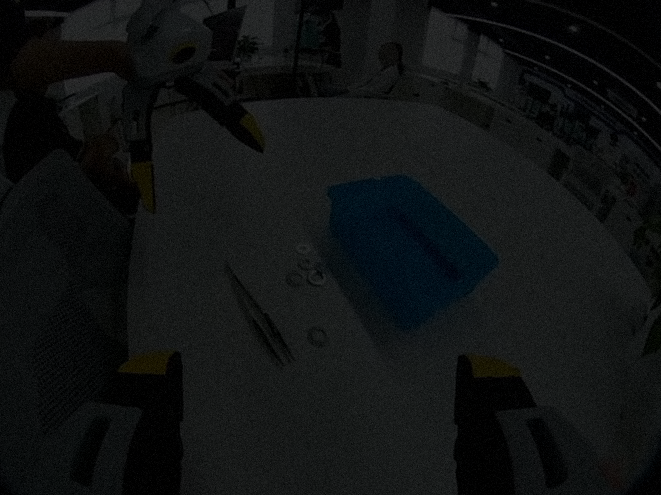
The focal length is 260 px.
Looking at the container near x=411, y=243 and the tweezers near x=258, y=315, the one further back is the container.
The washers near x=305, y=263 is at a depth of 26 cm.
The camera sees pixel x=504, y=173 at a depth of 54 cm.
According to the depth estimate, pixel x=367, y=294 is 24 cm from the camera.
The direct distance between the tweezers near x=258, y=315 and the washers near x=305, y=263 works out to 8 cm.
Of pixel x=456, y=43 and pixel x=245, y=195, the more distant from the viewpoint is pixel x=456, y=43.
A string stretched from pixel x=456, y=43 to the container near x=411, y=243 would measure 572 cm.
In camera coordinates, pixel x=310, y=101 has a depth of 75 cm.
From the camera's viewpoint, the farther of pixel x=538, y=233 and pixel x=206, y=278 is pixel x=538, y=233.
